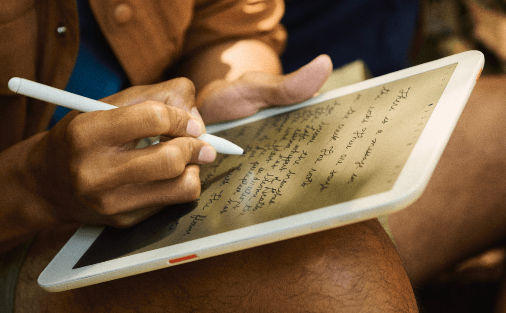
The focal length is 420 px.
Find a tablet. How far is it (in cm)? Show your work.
Position in the image: (293, 176)
Opposite edges: (44, 288), (478, 75)
Apparent span = √((478 − 44)² + (288 − 75)²) = 483 px
Physical span ≈ 28.0 cm
Distance from the camera = focal length × physical span / apparent span = 420 × 28.0 / 483 = 24.3 cm
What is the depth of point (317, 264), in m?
0.251
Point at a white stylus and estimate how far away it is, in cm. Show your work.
Position in the image: (98, 105)
Opposite edges: (8, 81), (243, 150)
Apparent span = √((243 − 8)² + (150 − 81)²) = 245 px
Physical span ≈ 14.8 cm
Distance from the camera = focal length × physical span / apparent span = 420 × 14.8 / 245 = 25.4 cm
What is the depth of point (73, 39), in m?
0.352
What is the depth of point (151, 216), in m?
0.267
